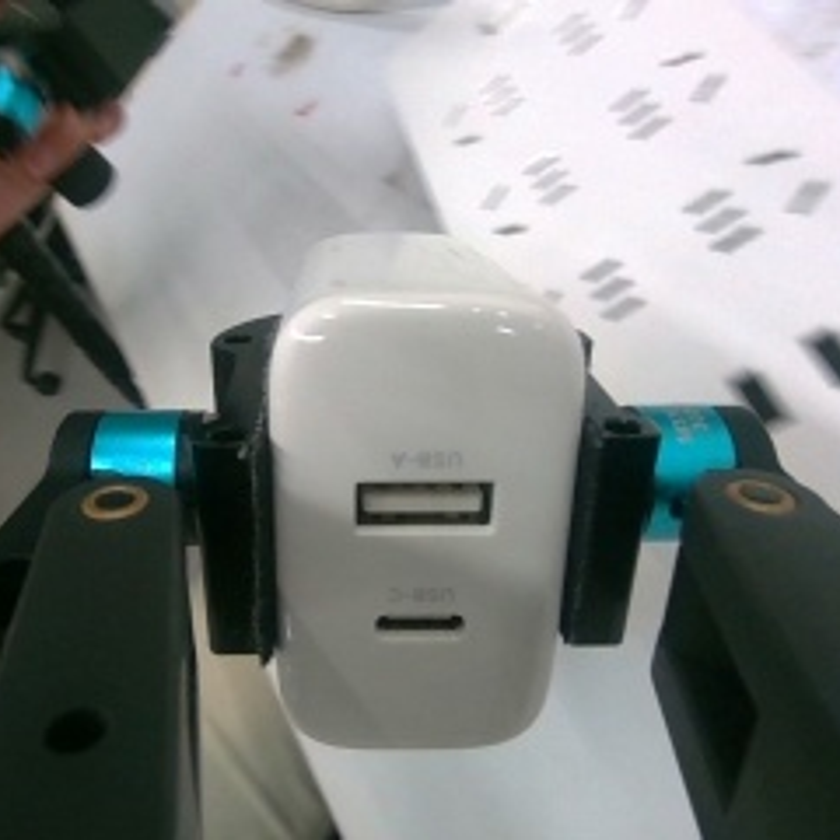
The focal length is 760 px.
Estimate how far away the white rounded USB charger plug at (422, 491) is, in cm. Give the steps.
Physical size ≈ 3.3 cm
Opposite edges: (274, 491), (568, 491)
Size in pixels = 568 - 274 = 294 px
Distance from the camera = focal length × physical size / size in pixels = 760 × 3.3 / 294 = 8.5 cm
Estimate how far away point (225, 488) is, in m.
0.084
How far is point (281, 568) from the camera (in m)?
0.089
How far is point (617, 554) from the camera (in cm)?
8.8
